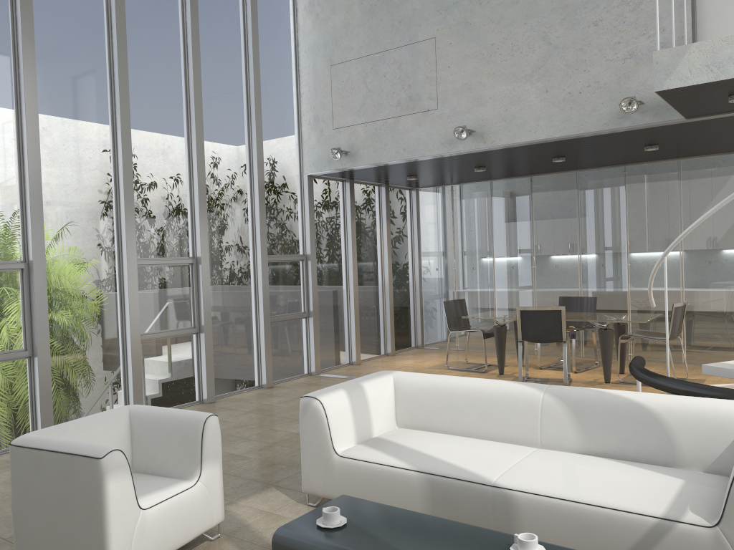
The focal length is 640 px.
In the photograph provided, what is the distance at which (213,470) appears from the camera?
348 centimetres

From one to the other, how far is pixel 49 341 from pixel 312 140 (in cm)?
419

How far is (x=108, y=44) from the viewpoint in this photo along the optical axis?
6246 mm

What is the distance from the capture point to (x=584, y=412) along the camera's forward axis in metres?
3.62

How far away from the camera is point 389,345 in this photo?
9.99m

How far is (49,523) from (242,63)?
19.7ft

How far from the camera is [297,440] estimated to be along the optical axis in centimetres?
543

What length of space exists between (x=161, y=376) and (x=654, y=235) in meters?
6.49

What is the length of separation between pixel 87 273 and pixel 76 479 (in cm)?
352

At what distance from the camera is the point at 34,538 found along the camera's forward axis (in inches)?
120

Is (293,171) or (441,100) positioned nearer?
(441,100)

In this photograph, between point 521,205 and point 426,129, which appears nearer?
point 426,129

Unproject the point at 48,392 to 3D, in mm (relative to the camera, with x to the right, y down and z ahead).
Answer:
(-2806, 1039, 5599)

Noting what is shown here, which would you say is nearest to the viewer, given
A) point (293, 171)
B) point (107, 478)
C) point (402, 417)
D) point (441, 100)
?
point (107, 478)

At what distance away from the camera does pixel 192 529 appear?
332 cm

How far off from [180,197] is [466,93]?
131 inches

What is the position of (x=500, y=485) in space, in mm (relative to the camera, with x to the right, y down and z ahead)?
(673, 1059, 3201)

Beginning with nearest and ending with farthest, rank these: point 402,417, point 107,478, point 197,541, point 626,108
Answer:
point 107,478 < point 197,541 < point 402,417 < point 626,108

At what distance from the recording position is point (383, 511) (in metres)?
2.85

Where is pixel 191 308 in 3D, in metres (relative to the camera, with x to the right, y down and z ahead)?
(-1.93, 0.37, 7.01)

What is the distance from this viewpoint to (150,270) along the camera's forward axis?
21.6 ft

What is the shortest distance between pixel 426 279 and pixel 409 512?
311 inches

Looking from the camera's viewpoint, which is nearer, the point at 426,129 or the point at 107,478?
the point at 107,478
